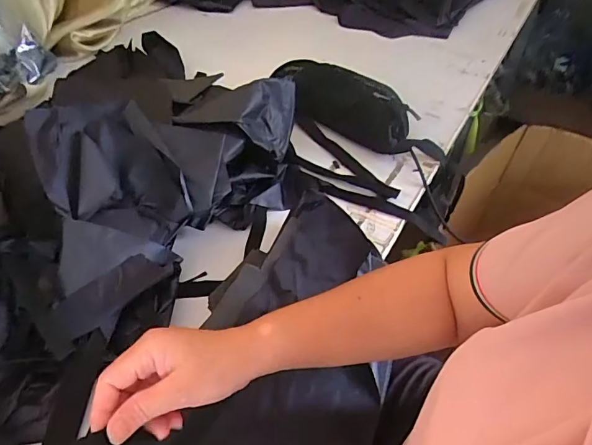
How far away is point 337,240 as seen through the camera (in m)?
0.524

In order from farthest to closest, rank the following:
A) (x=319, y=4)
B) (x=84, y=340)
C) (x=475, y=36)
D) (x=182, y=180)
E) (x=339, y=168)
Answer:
1. (x=319, y=4)
2. (x=475, y=36)
3. (x=339, y=168)
4. (x=182, y=180)
5. (x=84, y=340)

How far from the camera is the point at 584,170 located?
1.188 meters

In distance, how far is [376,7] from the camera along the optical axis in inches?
41.34

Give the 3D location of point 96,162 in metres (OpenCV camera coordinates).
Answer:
(-0.253, -0.076, 0.549)

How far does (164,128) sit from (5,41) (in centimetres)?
46.9

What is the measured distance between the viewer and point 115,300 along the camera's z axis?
1.635 ft

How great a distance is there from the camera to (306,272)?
51.2 centimetres

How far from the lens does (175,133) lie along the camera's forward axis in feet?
1.934

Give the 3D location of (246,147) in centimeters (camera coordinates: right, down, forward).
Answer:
(-7.2, -10.9, 63.5)

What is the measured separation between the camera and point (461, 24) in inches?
40.31

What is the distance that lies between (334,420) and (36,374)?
1.108ft

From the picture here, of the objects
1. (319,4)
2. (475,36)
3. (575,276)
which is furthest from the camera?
(319,4)

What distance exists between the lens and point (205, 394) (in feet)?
1.081

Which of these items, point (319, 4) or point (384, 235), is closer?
point (384, 235)

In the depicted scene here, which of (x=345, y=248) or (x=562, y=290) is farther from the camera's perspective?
(x=345, y=248)

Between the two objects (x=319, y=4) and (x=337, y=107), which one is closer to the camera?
(x=337, y=107)

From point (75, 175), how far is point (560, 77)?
1839mm

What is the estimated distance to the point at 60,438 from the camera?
0.468m

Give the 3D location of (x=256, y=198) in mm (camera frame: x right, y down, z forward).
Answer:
(-59, -36, 650)

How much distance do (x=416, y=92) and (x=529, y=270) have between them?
59.9 centimetres

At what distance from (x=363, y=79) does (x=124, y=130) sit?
0.440m

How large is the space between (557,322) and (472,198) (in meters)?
1.052
